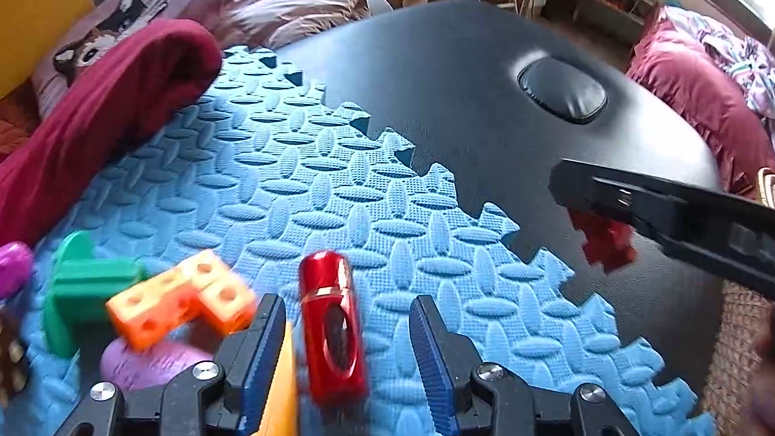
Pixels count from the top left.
**Question:** After spinning the image half a turn, is the green spool @ x=77, y=291 on the right-hand side?
A. yes B. no
**Answer:** A.

**Question:** In a mirror-image copy of this picture, where would the red cylinder @ x=331, y=338 be relative to the green spool @ x=77, y=291: left or right?
A. left B. right
**Answer:** A.

**Question:** If the red cylinder @ x=331, y=338 were nudged slightly rightward in the image, would it get farther sideways from the orange cube block @ x=181, y=303?
A. no B. yes
**Answer:** B.

